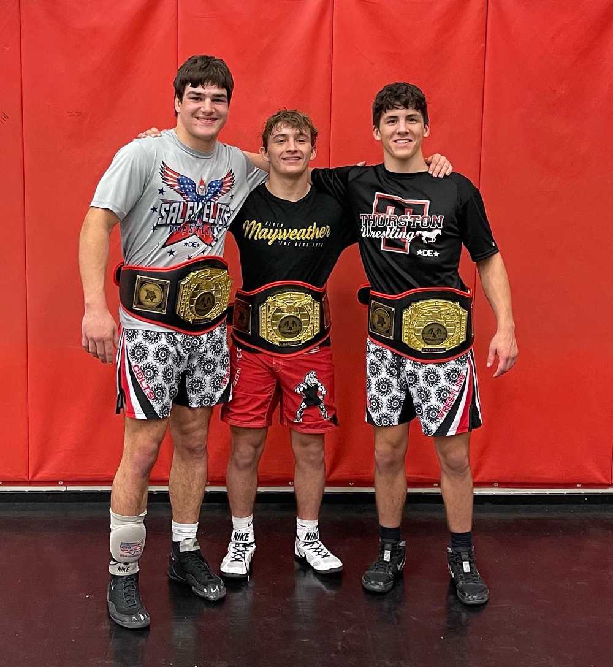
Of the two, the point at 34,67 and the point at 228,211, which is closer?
the point at 228,211

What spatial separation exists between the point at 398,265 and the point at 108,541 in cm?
149

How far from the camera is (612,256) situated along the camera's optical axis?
2988mm

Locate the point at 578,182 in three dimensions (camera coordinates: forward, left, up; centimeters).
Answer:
(293, -107, 59)

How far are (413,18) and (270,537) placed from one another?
203 cm

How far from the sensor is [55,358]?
294 cm

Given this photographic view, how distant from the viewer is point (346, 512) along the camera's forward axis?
3070 mm

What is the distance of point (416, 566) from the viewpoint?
102 inches

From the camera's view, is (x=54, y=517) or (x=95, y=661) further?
(x=54, y=517)

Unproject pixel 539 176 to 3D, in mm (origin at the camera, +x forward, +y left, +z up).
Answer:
(2920, -915, 617)

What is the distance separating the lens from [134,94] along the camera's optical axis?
2811 millimetres

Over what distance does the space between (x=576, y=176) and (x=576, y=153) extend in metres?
0.09

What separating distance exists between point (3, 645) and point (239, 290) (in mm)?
1248

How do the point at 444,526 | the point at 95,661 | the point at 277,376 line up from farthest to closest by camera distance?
1. the point at 444,526
2. the point at 277,376
3. the point at 95,661

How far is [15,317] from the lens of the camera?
2.92 metres

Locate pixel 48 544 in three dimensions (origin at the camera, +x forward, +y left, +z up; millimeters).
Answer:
(2721, 944, -769)

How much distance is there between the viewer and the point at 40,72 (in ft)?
9.14

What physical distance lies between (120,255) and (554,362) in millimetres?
1793

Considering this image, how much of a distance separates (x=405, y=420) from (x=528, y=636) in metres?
0.72

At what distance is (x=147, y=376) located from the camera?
7.02 feet

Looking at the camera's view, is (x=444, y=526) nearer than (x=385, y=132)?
No

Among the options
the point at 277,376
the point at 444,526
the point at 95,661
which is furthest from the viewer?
the point at 444,526

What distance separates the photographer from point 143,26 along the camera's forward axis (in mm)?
2775
